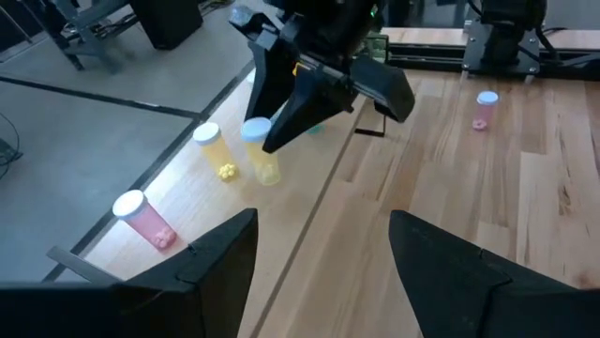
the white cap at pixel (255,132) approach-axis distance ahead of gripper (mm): 163
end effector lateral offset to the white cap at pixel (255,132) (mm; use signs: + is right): -51
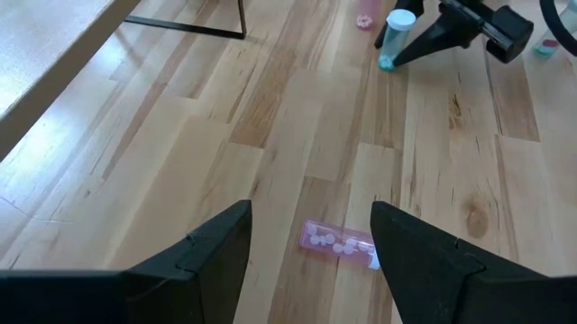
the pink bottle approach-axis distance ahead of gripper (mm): 105
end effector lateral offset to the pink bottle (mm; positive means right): 28
